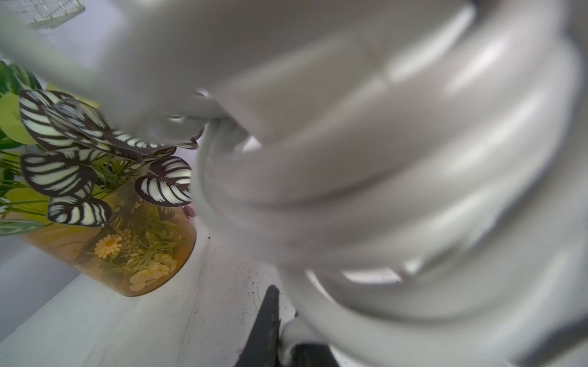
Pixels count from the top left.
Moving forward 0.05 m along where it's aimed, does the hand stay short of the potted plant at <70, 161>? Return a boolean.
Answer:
True
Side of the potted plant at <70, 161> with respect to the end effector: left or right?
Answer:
left
